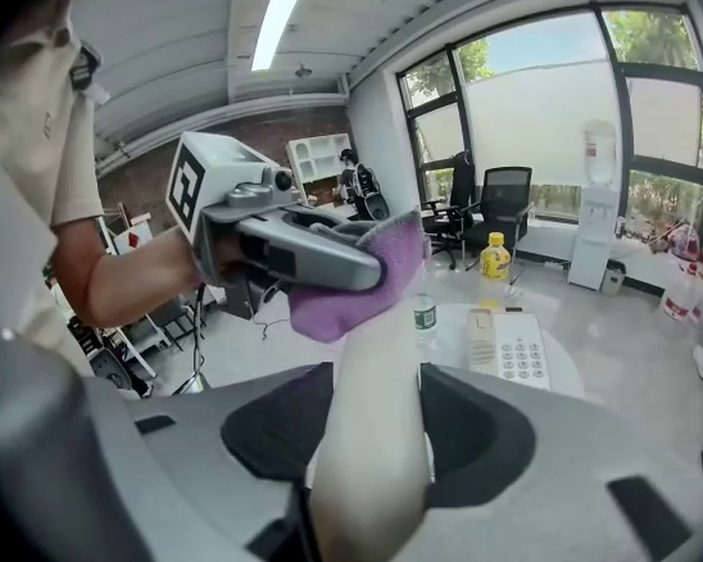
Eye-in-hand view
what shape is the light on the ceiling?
a long, thin strip
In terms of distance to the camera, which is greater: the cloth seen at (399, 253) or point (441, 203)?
point (441, 203)
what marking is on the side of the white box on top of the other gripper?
it has a black square with a white bracket-like symbol on it.
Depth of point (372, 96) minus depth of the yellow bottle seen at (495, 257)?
1.92m
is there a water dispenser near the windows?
yes, there is
